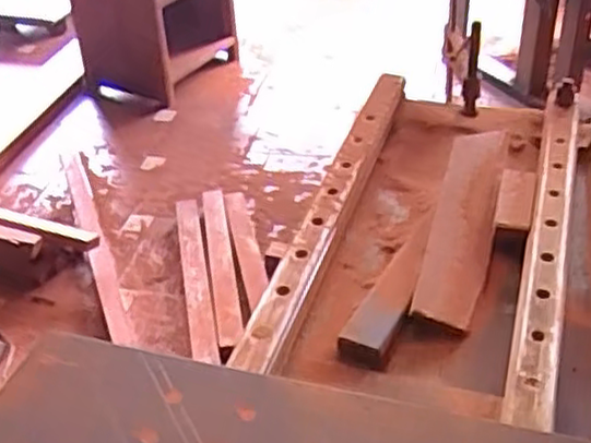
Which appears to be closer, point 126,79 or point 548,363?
point 548,363

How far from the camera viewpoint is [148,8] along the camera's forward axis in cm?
225.7

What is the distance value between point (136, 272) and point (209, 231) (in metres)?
0.207

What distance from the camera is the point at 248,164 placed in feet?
7.771

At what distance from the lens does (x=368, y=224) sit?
793mm

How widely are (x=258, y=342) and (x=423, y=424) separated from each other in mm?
156

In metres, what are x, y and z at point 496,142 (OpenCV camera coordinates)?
(0.223, -0.088, 0.887)

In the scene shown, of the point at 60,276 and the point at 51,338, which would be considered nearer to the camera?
the point at 51,338

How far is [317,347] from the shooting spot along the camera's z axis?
65.6 cm

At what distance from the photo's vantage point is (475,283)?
69.8 centimetres

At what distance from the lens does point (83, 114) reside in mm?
2576

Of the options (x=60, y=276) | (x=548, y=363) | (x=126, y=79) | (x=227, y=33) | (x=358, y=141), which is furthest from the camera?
(x=227, y=33)

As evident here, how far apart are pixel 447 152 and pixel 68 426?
503 millimetres

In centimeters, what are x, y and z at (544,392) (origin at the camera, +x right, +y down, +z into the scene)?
(17.8, 12.2, 57.1)

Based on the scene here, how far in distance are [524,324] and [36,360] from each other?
37.0 centimetres

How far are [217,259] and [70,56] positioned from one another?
1113 mm

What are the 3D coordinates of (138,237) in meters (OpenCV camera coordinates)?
(-0.402, 0.041, 2.066)

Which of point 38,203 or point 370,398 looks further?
point 38,203

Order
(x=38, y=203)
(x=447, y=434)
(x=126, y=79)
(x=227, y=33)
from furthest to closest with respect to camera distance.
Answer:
(x=227, y=33) > (x=126, y=79) > (x=38, y=203) > (x=447, y=434)

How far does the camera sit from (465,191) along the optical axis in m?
0.784

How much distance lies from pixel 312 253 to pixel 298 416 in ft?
0.652

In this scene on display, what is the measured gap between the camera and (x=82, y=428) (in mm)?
530

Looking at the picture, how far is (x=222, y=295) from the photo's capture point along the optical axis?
6.126 ft
